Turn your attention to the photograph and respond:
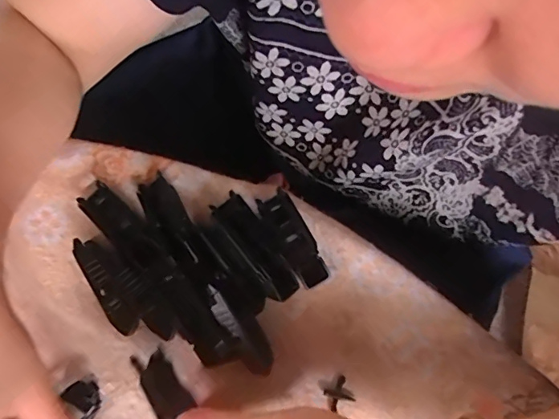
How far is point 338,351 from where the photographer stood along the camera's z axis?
0.29m

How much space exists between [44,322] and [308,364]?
0.17 m

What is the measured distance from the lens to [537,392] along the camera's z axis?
288 millimetres

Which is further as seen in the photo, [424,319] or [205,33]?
[205,33]

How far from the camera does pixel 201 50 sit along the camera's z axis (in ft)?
1.73

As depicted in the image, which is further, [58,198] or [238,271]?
[58,198]

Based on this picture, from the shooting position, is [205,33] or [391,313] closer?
[391,313]

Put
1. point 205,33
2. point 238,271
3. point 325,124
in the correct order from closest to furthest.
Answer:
point 238,271, point 325,124, point 205,33

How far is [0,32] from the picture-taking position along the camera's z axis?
0.945 feet

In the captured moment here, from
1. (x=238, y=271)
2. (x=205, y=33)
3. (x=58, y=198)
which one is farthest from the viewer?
(x=205, y=33)

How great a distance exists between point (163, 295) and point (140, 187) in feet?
0.25

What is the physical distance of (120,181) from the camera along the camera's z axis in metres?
0.31

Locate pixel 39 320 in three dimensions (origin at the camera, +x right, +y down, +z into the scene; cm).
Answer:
(-15.5, 7.2, 29.4)

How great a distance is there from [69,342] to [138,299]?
58 mm

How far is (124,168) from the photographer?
0.32 meters

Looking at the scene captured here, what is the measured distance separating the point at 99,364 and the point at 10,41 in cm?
21.3

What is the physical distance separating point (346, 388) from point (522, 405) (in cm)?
11.0

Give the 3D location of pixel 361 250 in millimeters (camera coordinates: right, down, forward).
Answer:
(55, 28, 306)

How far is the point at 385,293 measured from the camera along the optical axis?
0.992 feet

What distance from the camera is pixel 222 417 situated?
22.6cm

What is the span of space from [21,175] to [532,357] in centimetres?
101.2

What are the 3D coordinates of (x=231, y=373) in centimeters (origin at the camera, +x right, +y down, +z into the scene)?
(-3.1, 10.5, 29.1)

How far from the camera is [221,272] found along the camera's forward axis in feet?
0.93
